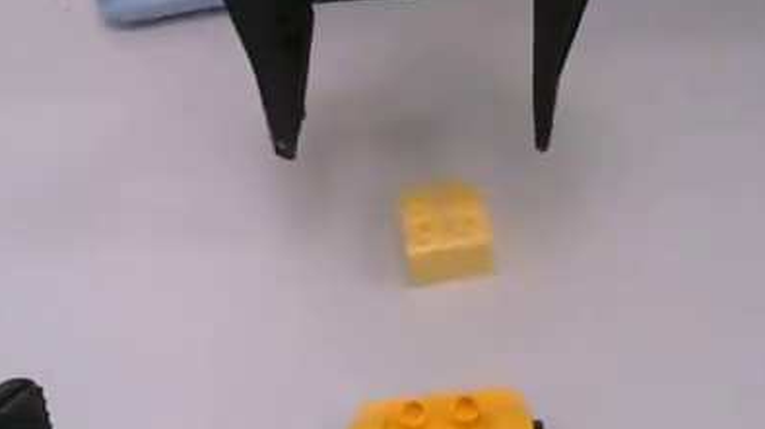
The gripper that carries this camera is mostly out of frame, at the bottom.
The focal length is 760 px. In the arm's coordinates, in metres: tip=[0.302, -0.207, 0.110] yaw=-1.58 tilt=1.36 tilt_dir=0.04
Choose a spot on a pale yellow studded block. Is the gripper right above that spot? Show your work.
Pale yellow studded block: pixel (445, 224)
Going straight down, the gripper lands: below the image
Offset right in the image ≈ -0.015 m
Offset up in the image ≈ 0.161 m
Image right, in the arm's axes = (cos(yaw), sin(yaw)) = (cos(-1.58), sin(-1.58)) = (-0.009, -1.000)
Image up, in the arm's axes = (-sin(yaw), cos(yaw)) = (1.000, -0.009)
Move = offset right × image right + offset up × image up = -0.015 × (-0.009, -1.000) + 0.161 × (1.000, -0.009) = (0.161, 0.014) m
Target = tip + move = (0.302, -0.207) + (0.161, 0.014) = (0.463, -0.193) m
Distance to move = √(0.161² + 0.014²) = 0.162 m
Lined up (within 0.02 m)? 0.162 ≥ 0.02, so no
